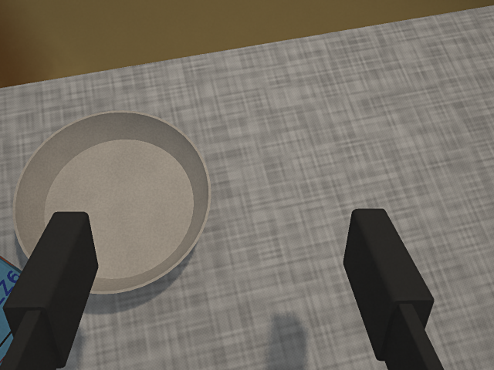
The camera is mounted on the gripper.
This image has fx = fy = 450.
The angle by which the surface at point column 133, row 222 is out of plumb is 90°.
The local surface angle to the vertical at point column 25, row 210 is 29°.
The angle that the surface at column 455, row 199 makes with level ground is 0°.
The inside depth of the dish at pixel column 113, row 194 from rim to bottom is 0.5 inches.
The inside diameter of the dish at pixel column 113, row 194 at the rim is 2.9 inches.
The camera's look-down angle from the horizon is 68°.
